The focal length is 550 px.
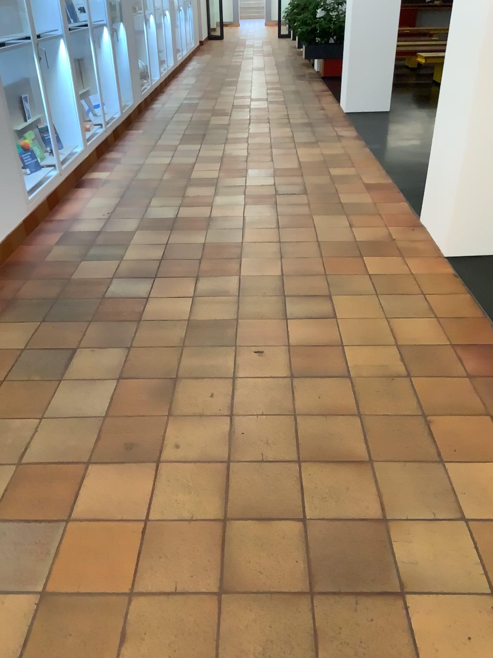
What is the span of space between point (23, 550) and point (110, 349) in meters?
1.09

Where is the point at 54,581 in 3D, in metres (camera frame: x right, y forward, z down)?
(-0.55, 1.57, 0.74)

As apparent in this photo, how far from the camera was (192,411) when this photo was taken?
2.20m

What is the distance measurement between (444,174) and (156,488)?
2414 mm

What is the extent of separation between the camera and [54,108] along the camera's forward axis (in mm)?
4246

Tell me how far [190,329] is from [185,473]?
3.12 ft

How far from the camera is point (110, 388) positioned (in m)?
2.34

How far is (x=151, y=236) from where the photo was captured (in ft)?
12.3

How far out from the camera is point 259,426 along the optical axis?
82.9 inches

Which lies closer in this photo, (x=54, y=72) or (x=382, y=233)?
(x=382, y=233)

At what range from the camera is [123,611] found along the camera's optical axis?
1.48 metres

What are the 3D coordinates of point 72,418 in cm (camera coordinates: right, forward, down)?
(-69, 217, 39)

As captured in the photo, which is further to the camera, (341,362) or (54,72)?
(54,72)

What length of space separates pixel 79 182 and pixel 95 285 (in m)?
2.01

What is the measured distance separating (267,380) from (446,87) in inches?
78.5

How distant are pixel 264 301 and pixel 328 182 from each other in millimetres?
2090

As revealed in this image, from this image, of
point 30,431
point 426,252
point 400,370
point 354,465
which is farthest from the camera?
point 426,252

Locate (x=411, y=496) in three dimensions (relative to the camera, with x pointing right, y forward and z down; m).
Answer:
(0.54, 1.78, 0.57)

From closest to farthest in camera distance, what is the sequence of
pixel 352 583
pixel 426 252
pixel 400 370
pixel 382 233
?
pixel 352 583
pixel 400 370
pixel 426 252
pixel 382 233

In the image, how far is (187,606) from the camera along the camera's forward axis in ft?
4.89

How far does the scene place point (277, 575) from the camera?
156cm

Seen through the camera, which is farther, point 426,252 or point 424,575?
point 426,252

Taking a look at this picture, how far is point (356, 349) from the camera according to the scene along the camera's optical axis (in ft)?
8.29
